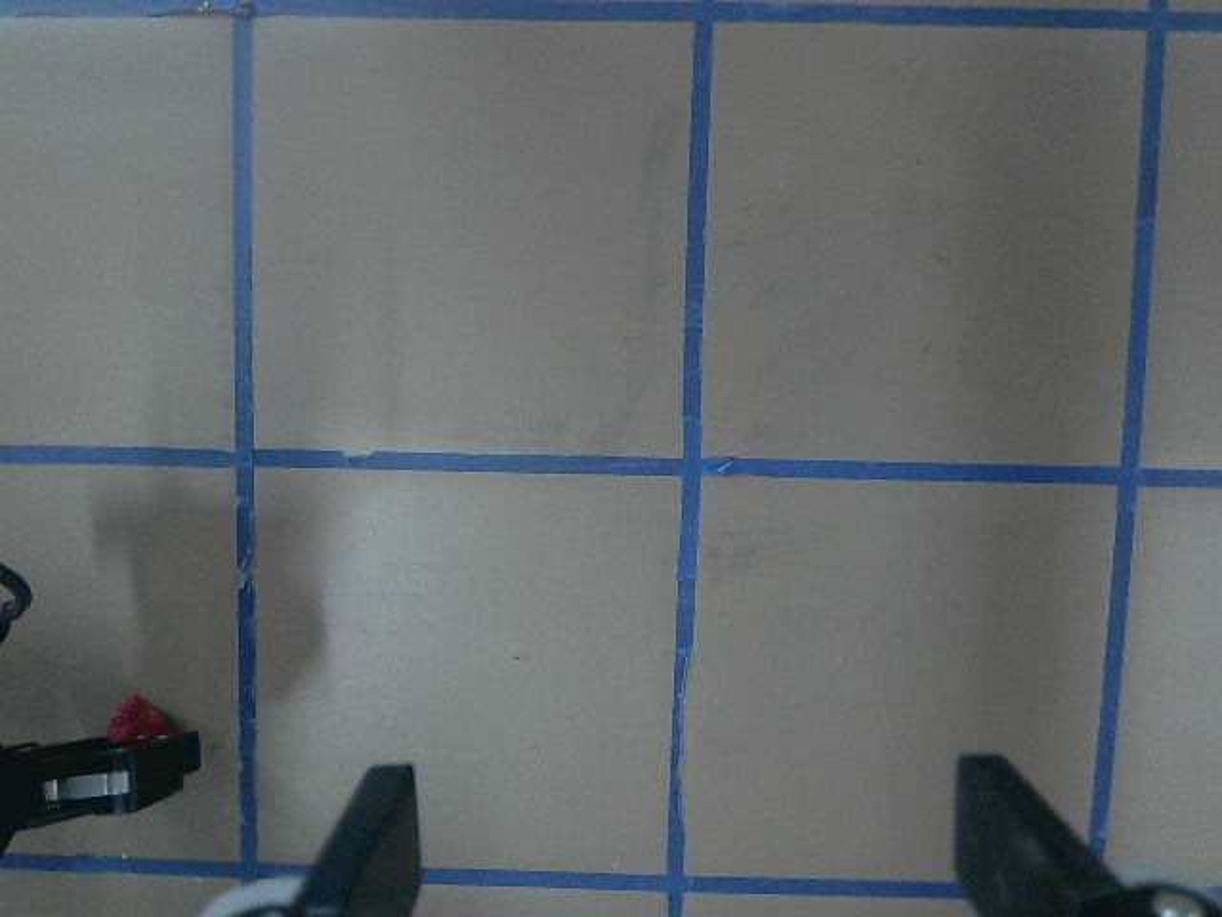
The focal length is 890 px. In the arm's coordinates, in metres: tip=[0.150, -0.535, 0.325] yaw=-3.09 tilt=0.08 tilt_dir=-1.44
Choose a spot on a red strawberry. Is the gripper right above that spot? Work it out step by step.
Red strawberry: at (138, 721)
Going straight down, the gripper lands at: (647, 552)
Gap right in the image ≈ -0.276 m
Gap up in the image ≈ -0.083 m
Image right, in the arm's axes = (cos(yaw), sin(yaw)) = (cos(-3.09), sin(-3.09)) = (-0.999, -0.052)
Image up, in the arm's axes = (-sin(yaw), cos(yaw)) = (0.052, -0.999)
Move = gap right · image right + gap up · image up = -0.276 · (-0.999, -0.052) + (-0.083) · (0.052, -0.999) = (0.271, 0.097) m
New position = tip + move = (0.150, -0.535) + (0.271, 0.097) = (0.421, -0.438) m
Length of the move = √(0.271² + 0.097²) = 0.288 m
Lined up (within 0.02 m)? 0.288 ≥ 0.02, so no
